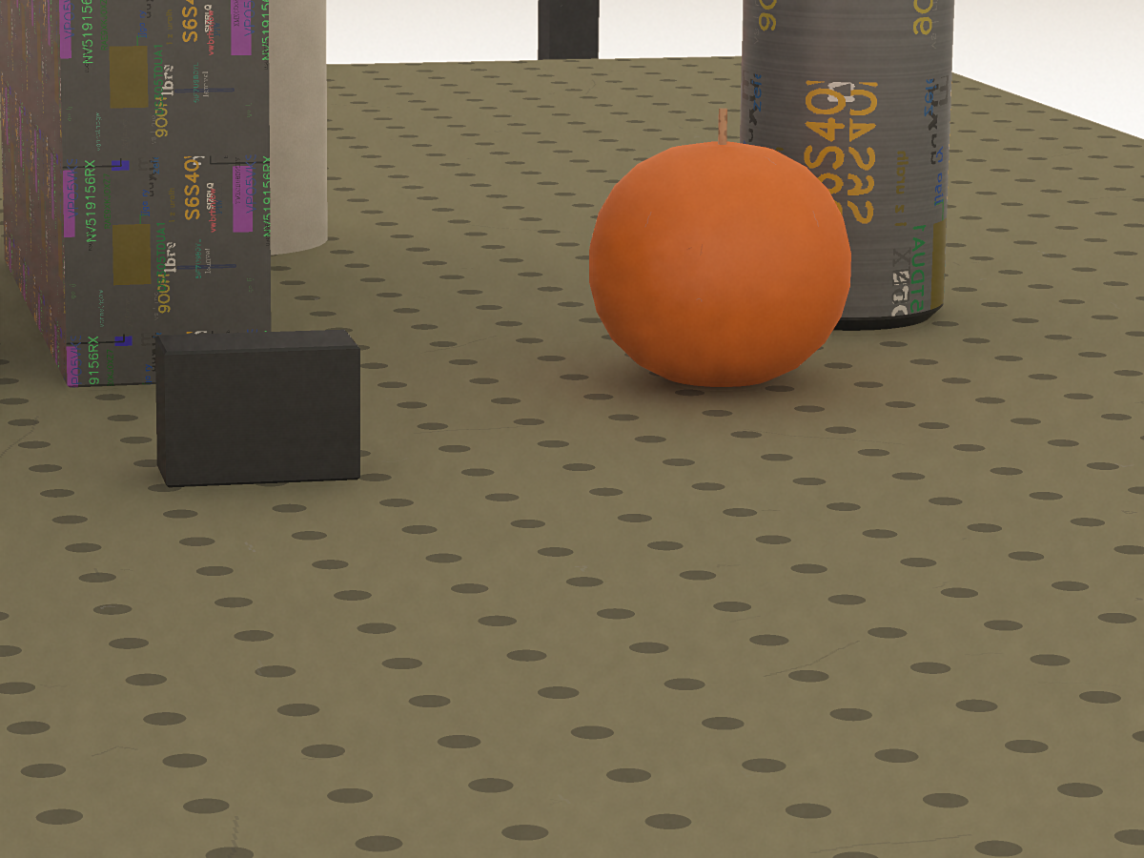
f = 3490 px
Which sits in front relative to the camera, the point at [226, 313] or the point at [736, 121]?
The point at [226, 313] is closer.

Kindly provide the distance between the block at [257, 407] and the point at [736, 121].
Estimated: 69.3 cm.

Need to know the nearer one: the block at [257, 407] or the point at [423, 723].
The point at [423, 723], it seems.

How far away does the point at [124, 471] sit from the point where this was shot?
Depth: 89.7 cm.

What's the as-the-crow-flies distance from the point at [276, 397] to the point at [342, 372]?
Around 1.8 cm.

